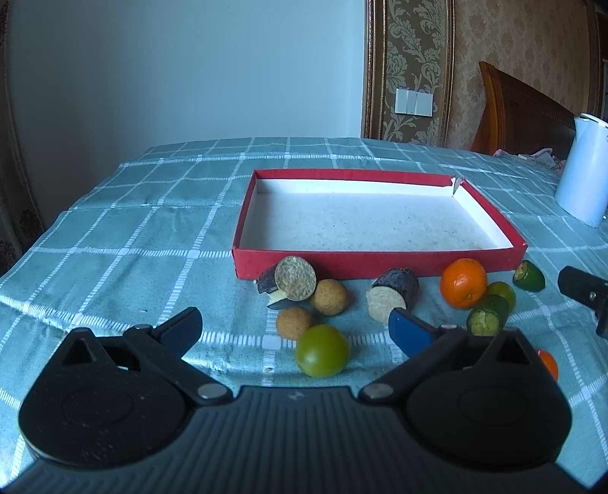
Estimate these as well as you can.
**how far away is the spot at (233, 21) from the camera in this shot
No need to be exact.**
65 cm

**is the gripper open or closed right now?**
The gripper is open.

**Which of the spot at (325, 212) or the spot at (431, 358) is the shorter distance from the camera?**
the spot at (431, 358)

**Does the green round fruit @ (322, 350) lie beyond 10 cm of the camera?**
yes

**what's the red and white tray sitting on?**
It's sitting on a blue-green cloth.

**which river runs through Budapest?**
The Danube

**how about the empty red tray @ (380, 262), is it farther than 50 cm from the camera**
no

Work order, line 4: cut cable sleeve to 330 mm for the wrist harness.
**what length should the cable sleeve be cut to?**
It should be cut to 330 mm.

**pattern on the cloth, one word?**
Checked

